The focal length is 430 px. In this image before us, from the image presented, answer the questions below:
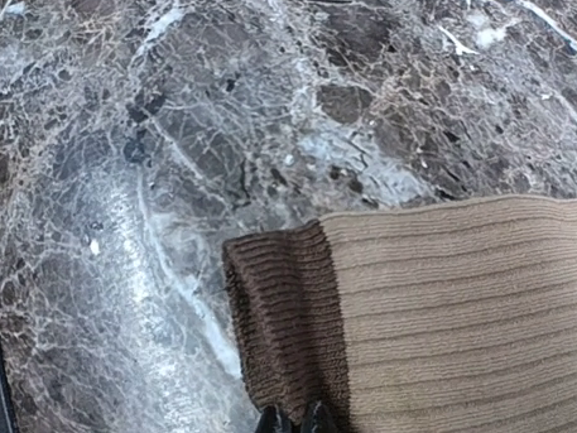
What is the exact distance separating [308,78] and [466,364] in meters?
0.099

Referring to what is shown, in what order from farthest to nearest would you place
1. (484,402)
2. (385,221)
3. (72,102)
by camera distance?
(72,102) → (385,221) → (484,402)

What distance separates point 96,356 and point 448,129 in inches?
4.88

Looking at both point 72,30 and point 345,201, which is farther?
point 72,30

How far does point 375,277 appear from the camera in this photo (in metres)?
0.111

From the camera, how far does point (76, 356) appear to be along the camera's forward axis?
0.109m

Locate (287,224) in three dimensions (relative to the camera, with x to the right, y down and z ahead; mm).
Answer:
(0, 2, 119)

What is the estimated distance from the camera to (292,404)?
90 millimetres

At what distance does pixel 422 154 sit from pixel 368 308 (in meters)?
0.049

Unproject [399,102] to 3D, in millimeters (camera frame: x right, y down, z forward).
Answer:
(35, -36, 131)

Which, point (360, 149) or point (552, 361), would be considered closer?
point (552, 361)

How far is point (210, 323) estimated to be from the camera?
11.0 cm

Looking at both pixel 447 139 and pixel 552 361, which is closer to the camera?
pixel 552 361

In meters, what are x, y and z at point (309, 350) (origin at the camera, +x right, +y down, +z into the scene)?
(0.005, 0.032, 0.100)

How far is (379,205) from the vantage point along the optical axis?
11.9cm

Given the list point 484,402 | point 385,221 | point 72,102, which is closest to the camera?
point 484,402

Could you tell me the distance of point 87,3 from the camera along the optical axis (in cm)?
16.3

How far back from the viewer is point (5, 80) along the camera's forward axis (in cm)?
15.0

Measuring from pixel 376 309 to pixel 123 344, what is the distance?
2.71 inches

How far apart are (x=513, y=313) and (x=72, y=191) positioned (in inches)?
5.37

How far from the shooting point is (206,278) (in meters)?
0.115

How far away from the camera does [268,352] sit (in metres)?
0.097

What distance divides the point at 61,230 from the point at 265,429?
0.088 m
